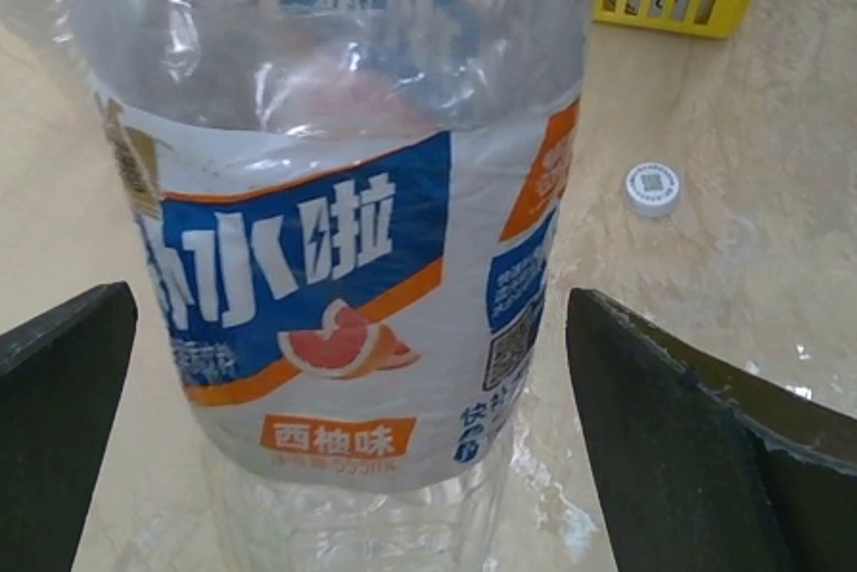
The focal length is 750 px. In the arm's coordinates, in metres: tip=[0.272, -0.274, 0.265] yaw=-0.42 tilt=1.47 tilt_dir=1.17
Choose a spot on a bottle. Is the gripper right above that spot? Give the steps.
Bottle: at (330, 12)
Where the gripper would land: (346, 306)
Offset right in the image ≈ 0.020 m (as if seen from straight overhead; perspective puts the point's pixel left of the landing spot)
Offset up in the image ≈ -0.011 m (as if seen from straight overhead; perspective puts the point's pixel above the landing spot)
Image right, in the arm's axes = (cos(yaw), sin(yaw)) = (cos(-0.42), sin(-0.42)) = (0.913, -0.408)
Image up, in the arm's axes = (-sin(yaw), cos(yaw)) = (0.408, 0.913)
Move = offset right · image right + offset up · image up = 0.020 · (0.913, -0.408) + (-0.011) · (0.408, 0.913) = (0.014, -0.018) m
New position = tip + move = (0.272, -0.274) + (0.014, -0.018) = (0.286, -0.292) m
Distance to move = √(0.014² + (-0.018)²) = 0.023 m
Lined up (within 0.02 m)? 0.023 ≥ 0.02, so no
